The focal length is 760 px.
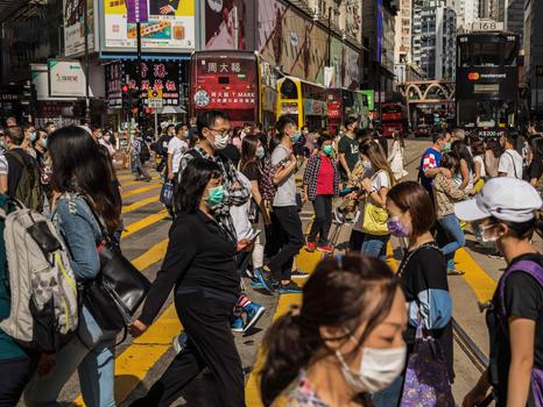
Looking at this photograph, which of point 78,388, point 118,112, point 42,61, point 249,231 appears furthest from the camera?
point 42,61

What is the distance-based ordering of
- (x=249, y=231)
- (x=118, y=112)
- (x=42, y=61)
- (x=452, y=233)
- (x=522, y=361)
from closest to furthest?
(x=522, y=361) → (x=249, y=231) → (x=452, y=233) → (x=118, y=112) → (x=42, y=61)

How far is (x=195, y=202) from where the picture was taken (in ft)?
15.0

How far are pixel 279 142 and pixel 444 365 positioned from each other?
21.8ft

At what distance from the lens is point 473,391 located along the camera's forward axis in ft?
11.0

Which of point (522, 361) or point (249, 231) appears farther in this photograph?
point (249, 231)

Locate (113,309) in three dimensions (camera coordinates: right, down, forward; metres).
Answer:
(-0.79, 0.54, 3.81)

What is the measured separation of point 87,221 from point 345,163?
10.2m

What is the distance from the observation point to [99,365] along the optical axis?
12.9ft

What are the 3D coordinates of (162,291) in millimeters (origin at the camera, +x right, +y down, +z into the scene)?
(-625, 505, 4350)

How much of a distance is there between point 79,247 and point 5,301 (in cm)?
60

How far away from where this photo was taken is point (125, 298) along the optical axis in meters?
3.87

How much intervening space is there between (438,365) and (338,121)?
46.0 meters

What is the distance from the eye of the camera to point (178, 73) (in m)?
45.9

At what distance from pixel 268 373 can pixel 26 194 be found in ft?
23.7

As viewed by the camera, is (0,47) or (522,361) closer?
(522,361)

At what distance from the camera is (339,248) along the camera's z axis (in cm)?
1205

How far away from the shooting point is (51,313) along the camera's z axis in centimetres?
325

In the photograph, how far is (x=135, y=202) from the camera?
1893cm

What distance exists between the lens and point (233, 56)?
2886cm

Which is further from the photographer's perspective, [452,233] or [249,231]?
[452,233]

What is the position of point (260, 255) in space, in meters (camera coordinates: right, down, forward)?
(-0.14, 0.66, 9.65)

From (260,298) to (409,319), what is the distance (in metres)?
5.21
